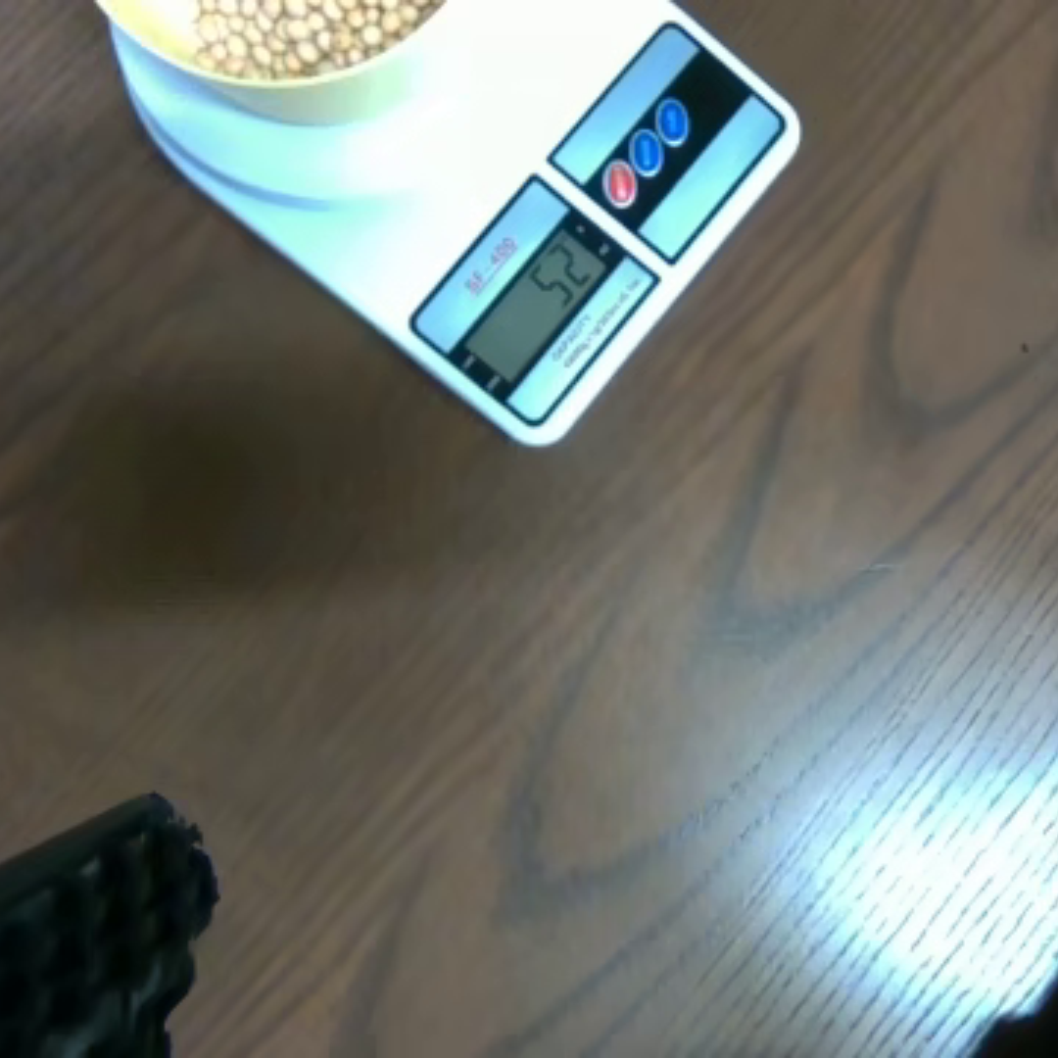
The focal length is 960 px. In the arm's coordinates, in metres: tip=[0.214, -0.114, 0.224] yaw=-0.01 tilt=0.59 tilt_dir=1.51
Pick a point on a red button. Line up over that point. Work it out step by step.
Red button: at (621, 180)
Going straight down, the gripper lands at: (639, 718)
Gap right in the image ≈ -0.009 m
Gap up in the image ≈ 0.182 m
Image right, in the arm's axes = (cos(yaw), sin(yaw)) = (cos(-0.01), sin(-0.01)) = (1.000, -0.010)
Image up, in the arm's axes = (-sin(yaw), cos(yaw)) = (0.010, 1.000)
Move = gap right × image right + gap up × image up = -0.009 × (1.000, -0.010) + 0.182 × (0.010, 1.000) = (-0.007, 0.182) m
Target = tip + move = (0.214, -0.114) + (-0.007, 0.182) = (0.207, 0.068) m
Distance to move = √((-0.007)² + 0.182²) = 0.182 m
Already lined up (within 0.02 m)? 0.182 ≥ 0.02, so no
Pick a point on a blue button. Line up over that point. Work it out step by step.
Blue button: at (674, 119)
Going straight down, the gripper lands at: (639, 718)
Gap right in the image ≈ 0.010 m
Gap up in the image ≈ 0.205 m
Image right, in the arm's axes = (cos(yaw), sin(yaw)) = (cos(-0.01), sin(-0.01)) = (1.000, -0.010)
Image up, in the arm's axes = (-sin(yaw), cos(yaw)) = (0.010, 1.000)
Move = gap right × image right + gap up × image up = 0.010 × (1.000, -0.010) + 0.205 × (0.010, 1.000) = (0.012, 0.205) m
Target = tip + move = (0.214, -0.114) + (0.012, 0.205) = (0.226, 0.091) m
Distance to move = √(0.012² + 0.205²) = 0.205 m
Already lined up (within 0.02 m)? 0.205 ≥ 0.02, so no
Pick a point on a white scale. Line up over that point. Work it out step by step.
White scale: at (512, 216)
Going straight down, the gripper lands at: (639, 718)
Gap right in the image ≈ -0.045 m
Gap up in the image ≈ 0.167 m
Image right, in the arm's axes = (cos(yaw), sin(yaw)) = (cos(-0.01), sin(-0.01)) = (1.000, -0.010)
Image up, in the arm's axes = (-sin(yaw), cos(yaw)) = (0.010, 1.000)
Move = gap right × image right + gap up × image up = -0.045 × (1.000, -0.010) + 0.167 × (0.010, 1.000) = (-0.043, 0.167) m
Target = tip + move = (0.214, -0.114) + (-0.043, 0.167) = (0.171, 0.053) m
Distance to move = √((-0.043)² + 0.167²) = 0.172 m
Already lined up (within 0.02 m)? 0.172 ≥ 0.02, so no
